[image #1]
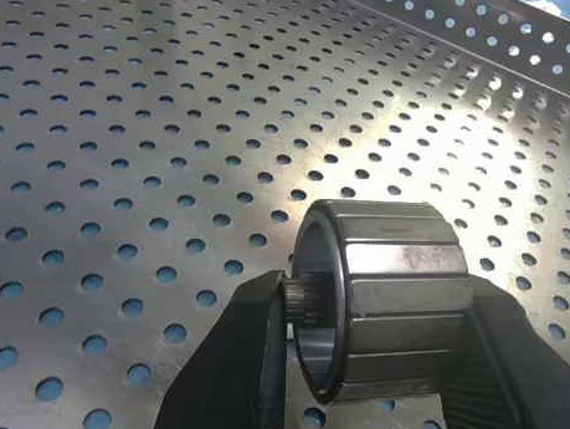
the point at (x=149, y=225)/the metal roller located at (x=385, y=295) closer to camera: metal roller located at (x=385, y=295)
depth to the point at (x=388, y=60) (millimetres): 289
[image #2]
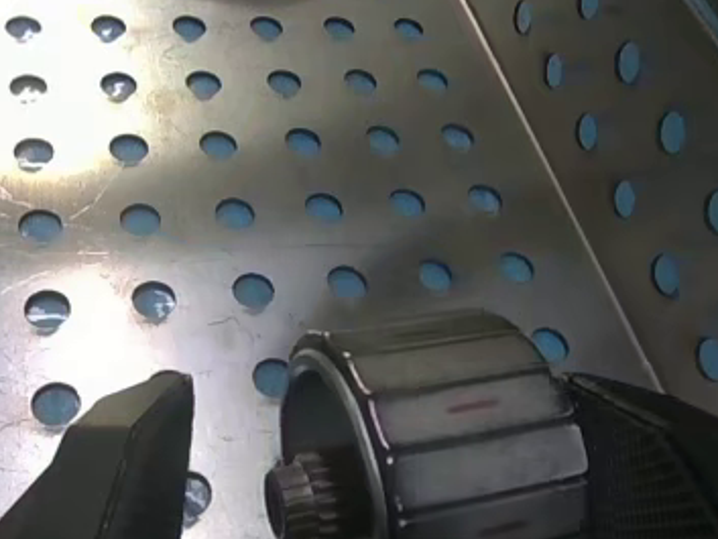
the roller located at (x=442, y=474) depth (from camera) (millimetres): 77
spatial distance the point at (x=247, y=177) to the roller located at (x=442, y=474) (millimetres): 71
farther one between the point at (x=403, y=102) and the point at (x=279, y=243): point at (x=403, y=102)
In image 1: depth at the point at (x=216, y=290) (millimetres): 150
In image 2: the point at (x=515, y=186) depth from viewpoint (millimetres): 145
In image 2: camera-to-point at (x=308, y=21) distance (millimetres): 158
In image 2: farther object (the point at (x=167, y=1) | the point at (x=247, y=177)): point at (x=167, y=1)
